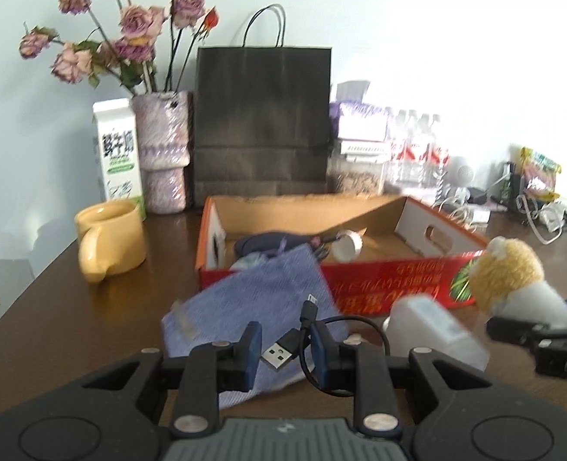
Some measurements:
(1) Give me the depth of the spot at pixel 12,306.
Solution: Roughly 29.6 centimetres.
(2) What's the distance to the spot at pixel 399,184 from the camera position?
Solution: 64.8 centimetres.
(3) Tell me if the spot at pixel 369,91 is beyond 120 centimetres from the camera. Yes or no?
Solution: No
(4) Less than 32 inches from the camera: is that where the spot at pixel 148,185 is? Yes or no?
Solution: Yes
